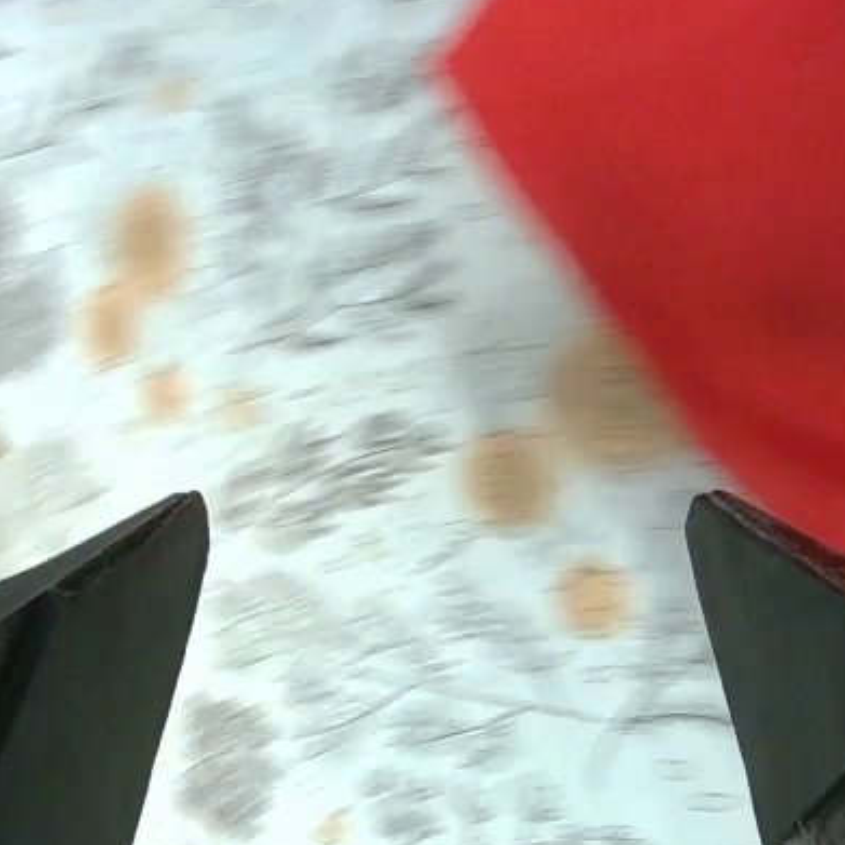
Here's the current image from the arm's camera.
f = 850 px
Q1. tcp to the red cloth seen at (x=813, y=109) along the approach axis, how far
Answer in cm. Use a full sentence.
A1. The fingertips would draw even with the red cloth seen at (x=813, y=109) after a forward move of 6.0 cm.

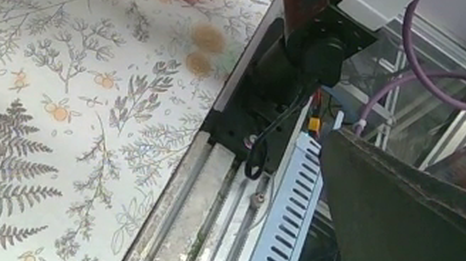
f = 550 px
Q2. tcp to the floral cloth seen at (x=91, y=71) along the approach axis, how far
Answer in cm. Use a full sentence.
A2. The fingertips would draw even with the floral cloth seen at (x=91, y=71) after a forward move of 24.2 cm.

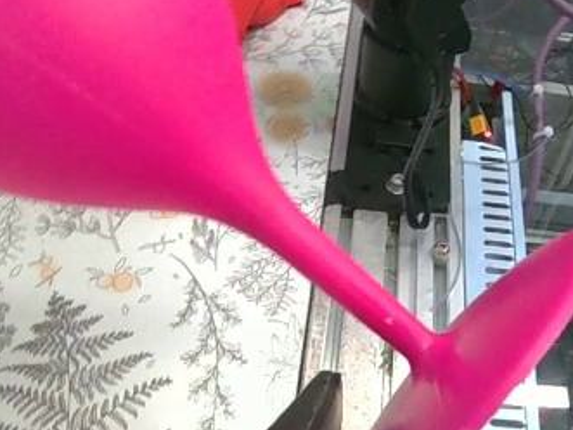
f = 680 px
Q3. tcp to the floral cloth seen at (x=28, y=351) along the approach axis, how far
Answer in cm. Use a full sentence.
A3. The fingertips would draw even with the floral cloth seen at (x=28, y=351) after a forward move of 12.9 cm.

